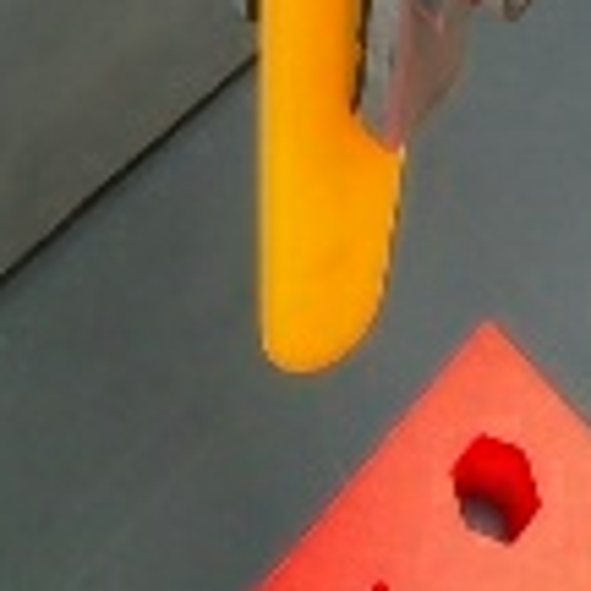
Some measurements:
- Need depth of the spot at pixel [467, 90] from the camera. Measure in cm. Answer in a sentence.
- The range from the camera to the spot at pixel [467, 90] is 50.0 cm.
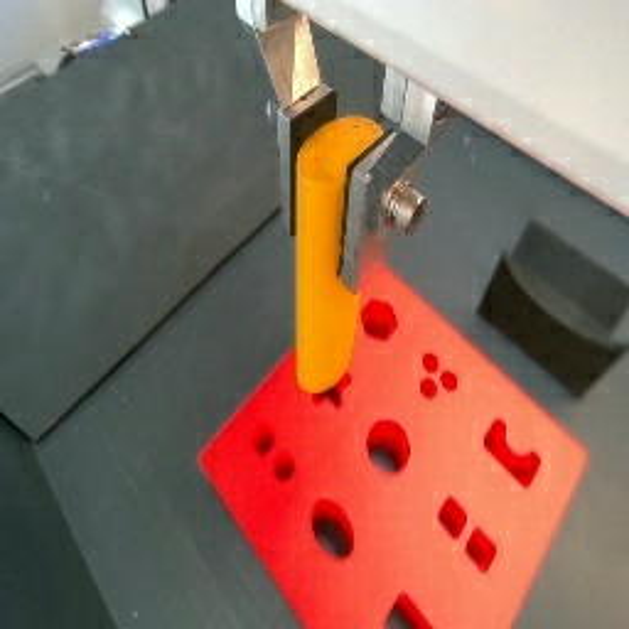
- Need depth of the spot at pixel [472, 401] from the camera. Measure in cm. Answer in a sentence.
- The range from the camera to the spot at pixel [472, 401] is 33.3 cm.
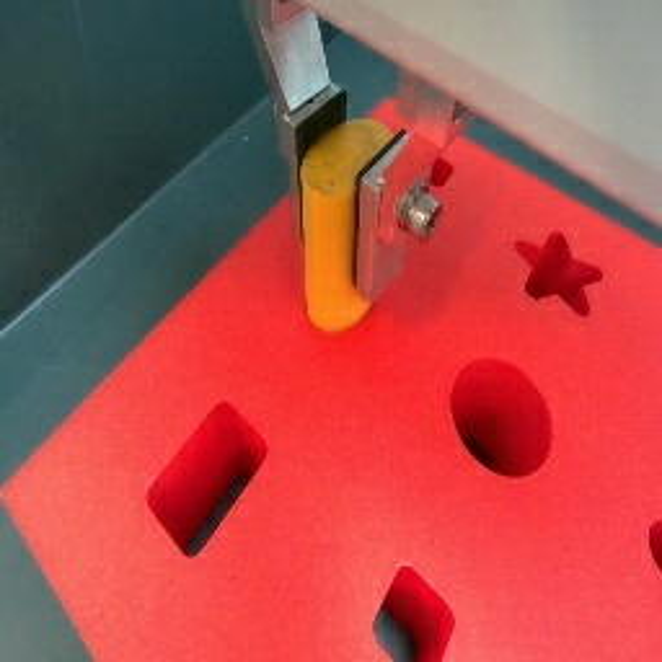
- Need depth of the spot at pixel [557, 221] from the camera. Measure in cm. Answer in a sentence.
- The range from the camera to the spot at pixel [557, 221] is 18.9 cm.
